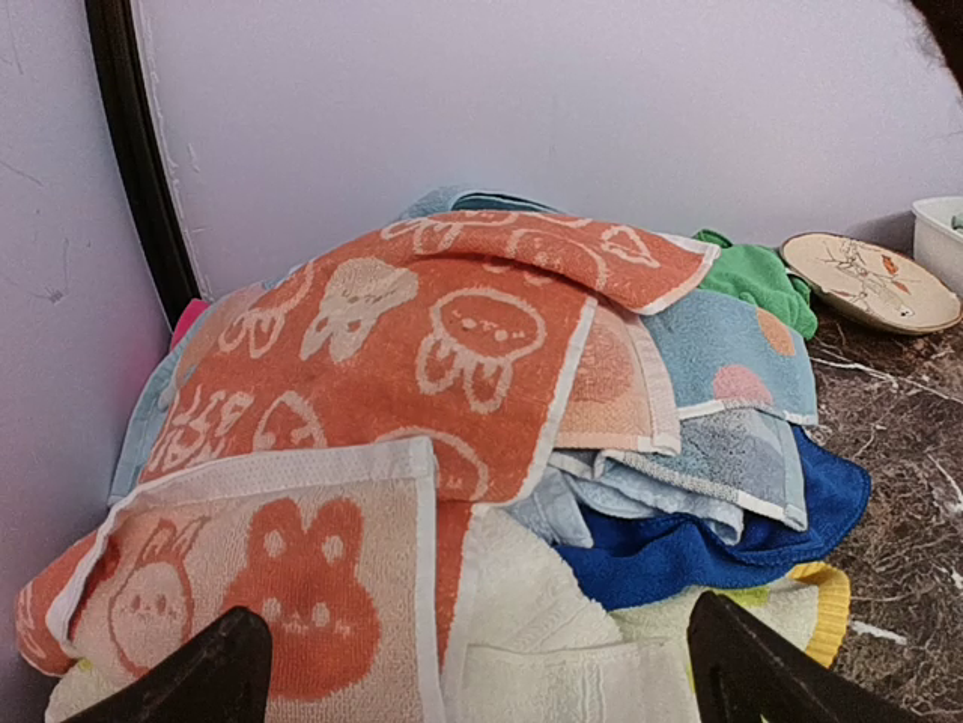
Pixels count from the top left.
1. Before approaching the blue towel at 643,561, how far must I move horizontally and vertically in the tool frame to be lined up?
right by 6.3 centimetres / down by 5.3 centimetres
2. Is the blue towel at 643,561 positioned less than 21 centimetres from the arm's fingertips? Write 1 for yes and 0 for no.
1
